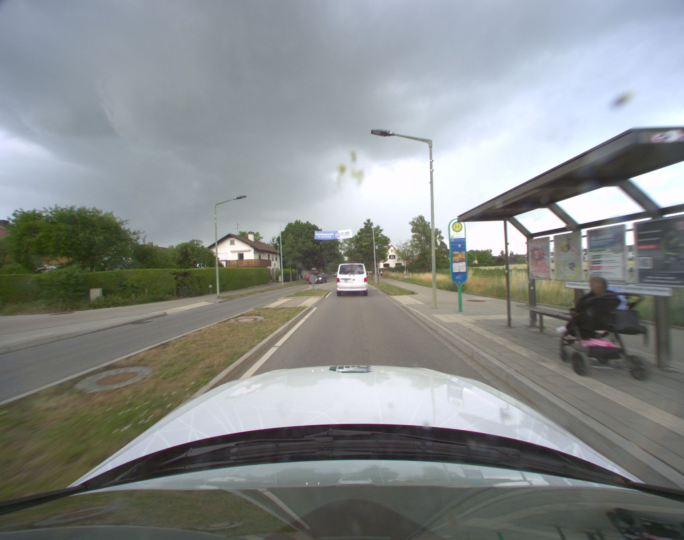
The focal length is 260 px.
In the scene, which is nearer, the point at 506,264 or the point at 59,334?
the point at 506,264

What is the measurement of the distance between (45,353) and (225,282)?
1677cm

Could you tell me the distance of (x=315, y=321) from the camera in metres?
7.81

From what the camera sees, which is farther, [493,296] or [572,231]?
[493,296]

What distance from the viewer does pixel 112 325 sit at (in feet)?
28.0

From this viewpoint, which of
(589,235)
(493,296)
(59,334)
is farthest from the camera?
(493,296)

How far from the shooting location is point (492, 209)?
4.70m

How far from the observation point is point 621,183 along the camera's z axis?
11.4 feet

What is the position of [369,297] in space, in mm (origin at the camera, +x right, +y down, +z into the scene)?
(1294, 1618, 14724)

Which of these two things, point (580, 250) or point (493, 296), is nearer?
point (580, 250)

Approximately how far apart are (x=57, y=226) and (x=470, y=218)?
78.4 ft

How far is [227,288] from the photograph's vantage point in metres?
22.8

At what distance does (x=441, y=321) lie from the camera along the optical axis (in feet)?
21.4

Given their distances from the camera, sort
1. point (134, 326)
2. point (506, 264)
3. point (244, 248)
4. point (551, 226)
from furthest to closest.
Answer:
point (244, 248) > point (134, 326) > point (506, 264) > point (551, 226)

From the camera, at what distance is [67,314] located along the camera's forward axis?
36.8 ft

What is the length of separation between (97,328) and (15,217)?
616 inches

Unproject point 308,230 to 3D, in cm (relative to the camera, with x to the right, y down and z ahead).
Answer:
(-841, -824, 5664)

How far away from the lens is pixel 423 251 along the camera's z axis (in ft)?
244

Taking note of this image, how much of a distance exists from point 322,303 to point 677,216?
35.3ft

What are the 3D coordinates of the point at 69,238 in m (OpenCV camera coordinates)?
(-16.76, -1.77, 15.43)

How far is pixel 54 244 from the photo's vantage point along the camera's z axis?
1477cm

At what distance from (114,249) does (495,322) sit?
73.1 feet

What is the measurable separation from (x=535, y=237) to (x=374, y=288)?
1573cm
